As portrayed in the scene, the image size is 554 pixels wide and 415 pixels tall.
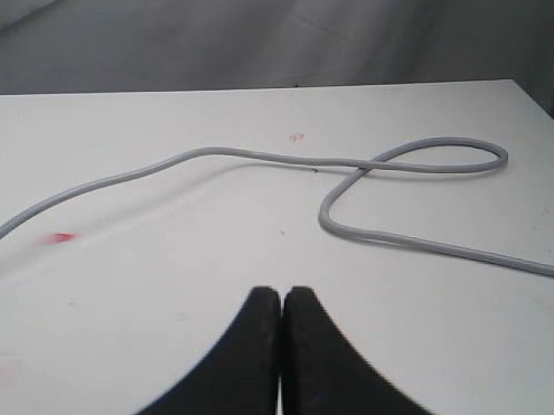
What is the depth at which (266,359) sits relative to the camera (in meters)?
0.086

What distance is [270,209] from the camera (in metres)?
0.450

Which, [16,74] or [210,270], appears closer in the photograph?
[210,270]

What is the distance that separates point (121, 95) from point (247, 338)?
23.57 inches

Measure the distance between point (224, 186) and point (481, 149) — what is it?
0.245m

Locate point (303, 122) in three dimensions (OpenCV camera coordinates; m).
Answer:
(0.028, -0.090, 0.581)

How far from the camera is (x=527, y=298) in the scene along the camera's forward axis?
36.3 centimetres

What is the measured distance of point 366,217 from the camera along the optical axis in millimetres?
439

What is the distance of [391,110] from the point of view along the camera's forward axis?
1.969ft

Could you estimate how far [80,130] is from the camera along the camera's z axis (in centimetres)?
57.1

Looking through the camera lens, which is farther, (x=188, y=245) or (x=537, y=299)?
(x=188, y=245)

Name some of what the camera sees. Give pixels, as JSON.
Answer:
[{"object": "cord", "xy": [410, 161]}]

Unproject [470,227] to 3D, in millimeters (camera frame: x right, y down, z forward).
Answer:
(148, 15, 425)

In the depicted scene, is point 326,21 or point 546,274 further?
point 326,21

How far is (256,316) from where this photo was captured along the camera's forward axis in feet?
0.330

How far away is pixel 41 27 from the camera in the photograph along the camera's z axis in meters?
0.848

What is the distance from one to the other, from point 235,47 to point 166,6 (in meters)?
0.123

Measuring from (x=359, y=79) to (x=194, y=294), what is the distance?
0.653 metres
